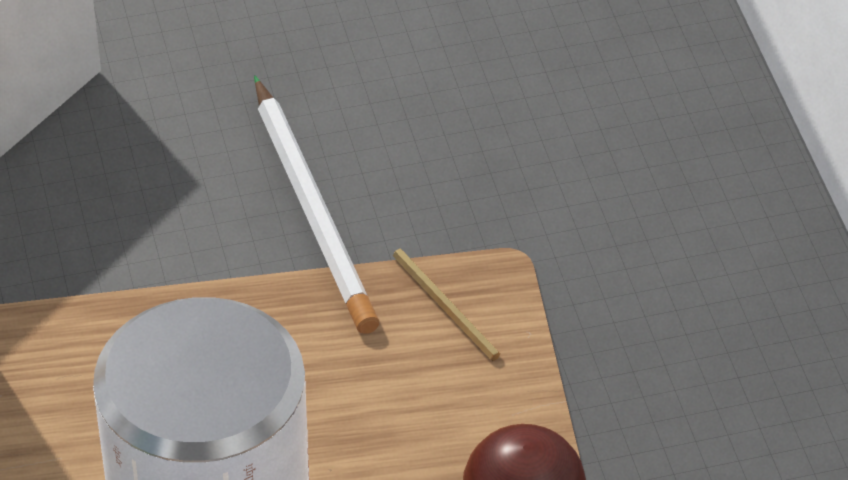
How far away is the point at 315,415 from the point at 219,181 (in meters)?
0.124

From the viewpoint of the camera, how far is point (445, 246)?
1080 mm

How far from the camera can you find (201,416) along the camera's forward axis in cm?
86.7

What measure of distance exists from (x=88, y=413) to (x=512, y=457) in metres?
0.166

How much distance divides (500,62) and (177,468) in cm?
33.4

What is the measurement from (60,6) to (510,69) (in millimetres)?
184

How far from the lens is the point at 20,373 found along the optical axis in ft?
3.397

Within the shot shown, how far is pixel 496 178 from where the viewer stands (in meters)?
1.104

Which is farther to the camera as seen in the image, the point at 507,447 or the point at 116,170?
the point at 116,170

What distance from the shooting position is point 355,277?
1.057 meters

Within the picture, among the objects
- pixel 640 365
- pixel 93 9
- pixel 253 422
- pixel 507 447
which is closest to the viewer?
pixel 253 422

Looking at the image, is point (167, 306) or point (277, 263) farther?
point (277, 263)

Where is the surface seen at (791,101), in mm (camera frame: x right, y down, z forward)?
(169, -64, 1300)

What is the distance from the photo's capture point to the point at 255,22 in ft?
3.815

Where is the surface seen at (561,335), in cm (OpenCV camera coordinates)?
(5.1, 3.6, 105.1)

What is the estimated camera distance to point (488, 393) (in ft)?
3.380

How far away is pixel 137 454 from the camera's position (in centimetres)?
86.7
